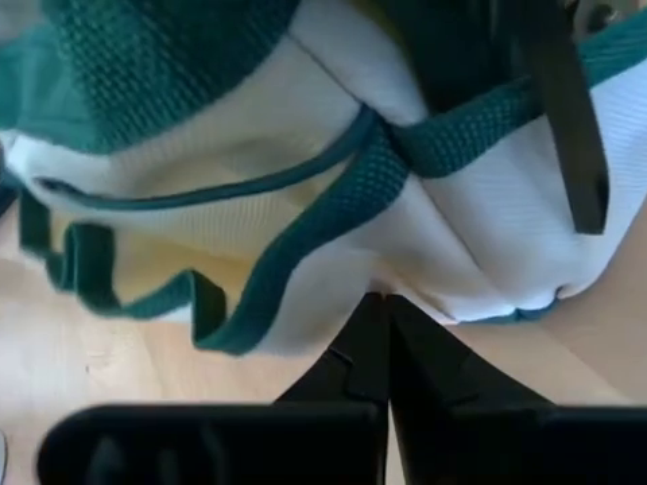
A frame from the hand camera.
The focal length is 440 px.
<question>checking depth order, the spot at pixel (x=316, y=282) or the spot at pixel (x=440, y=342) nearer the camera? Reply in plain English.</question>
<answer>Between the spot at pixel (x=316, y=282) and the spot at pixel (x=440, y=342), the lens is nearest to the spot at pixel (x=440, y=342).</answer>
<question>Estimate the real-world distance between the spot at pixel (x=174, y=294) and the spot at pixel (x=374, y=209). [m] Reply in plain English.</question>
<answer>Measured in 3D, the distance from the spot at pixel (x=174, y=294) to the spot at pixel (x=374, y=209) is 0.053 m.</answer>
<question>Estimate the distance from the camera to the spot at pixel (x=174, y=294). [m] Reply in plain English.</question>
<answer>Measured from the camera, the spot at pixel (x=174, y=294) is 0.109 m away.</answer>
